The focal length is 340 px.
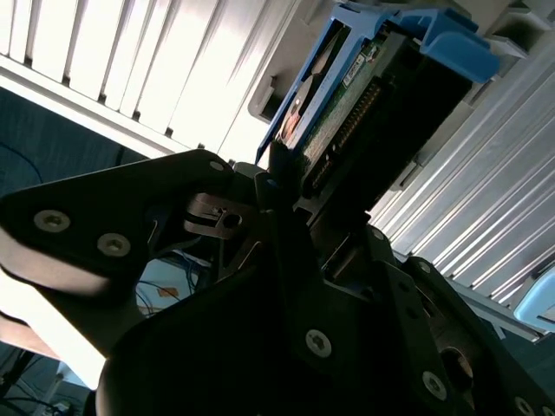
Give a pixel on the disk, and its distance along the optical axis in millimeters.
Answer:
(347, 100), 119 millimeters

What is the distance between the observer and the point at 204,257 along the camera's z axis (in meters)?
1.257

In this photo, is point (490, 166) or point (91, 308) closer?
point (91, 308)

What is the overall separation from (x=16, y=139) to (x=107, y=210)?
59.17 inches

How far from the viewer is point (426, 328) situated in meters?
0.085

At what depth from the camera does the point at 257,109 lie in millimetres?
338

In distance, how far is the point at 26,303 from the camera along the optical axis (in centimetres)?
7.3

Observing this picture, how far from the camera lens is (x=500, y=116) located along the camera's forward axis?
0.371 metres

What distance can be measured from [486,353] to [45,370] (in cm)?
241.2

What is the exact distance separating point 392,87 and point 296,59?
26.6cm

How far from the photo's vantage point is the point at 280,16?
12.97 inches

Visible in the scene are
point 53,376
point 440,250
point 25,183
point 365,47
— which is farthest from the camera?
point 53,376

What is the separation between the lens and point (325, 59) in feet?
0.572

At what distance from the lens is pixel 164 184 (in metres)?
0.097

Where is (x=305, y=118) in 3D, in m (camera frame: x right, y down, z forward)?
(0.013, -0.040, 0.158)

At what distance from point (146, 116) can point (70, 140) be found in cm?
105.6

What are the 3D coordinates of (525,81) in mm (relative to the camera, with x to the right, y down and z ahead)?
(257, -130, 351)

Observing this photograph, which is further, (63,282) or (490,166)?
(490,166)
